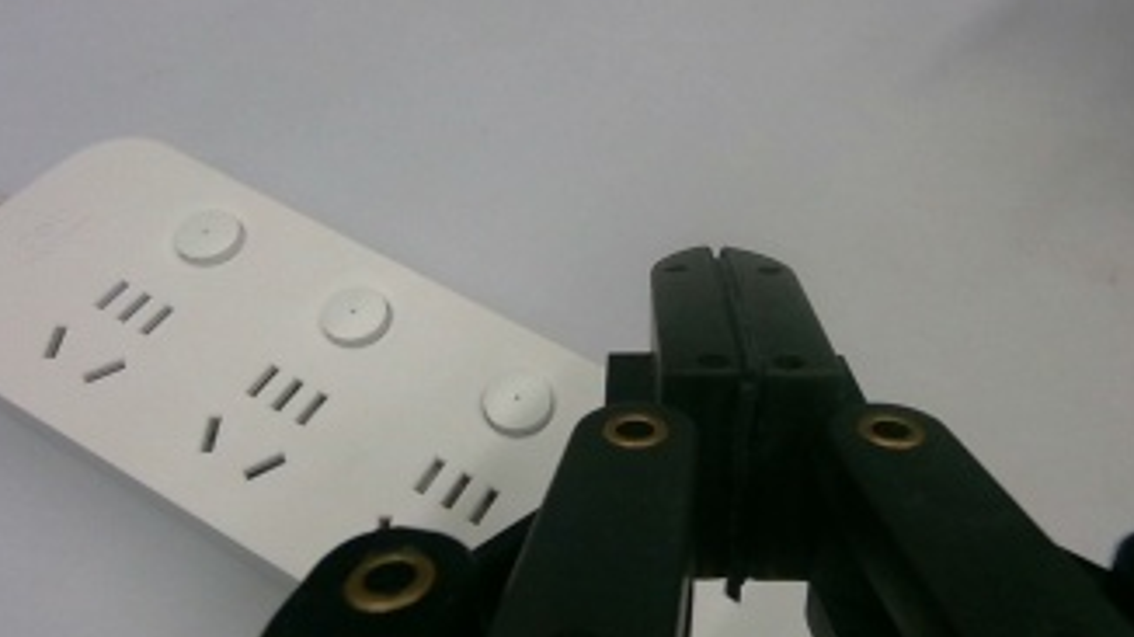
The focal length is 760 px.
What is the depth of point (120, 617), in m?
0.161
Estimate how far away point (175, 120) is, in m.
0.232
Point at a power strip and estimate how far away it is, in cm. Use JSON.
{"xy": [300, 391], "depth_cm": 15.8}
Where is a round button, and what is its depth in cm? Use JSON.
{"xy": [356, 318], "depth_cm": 16.7}
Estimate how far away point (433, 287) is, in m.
0.175
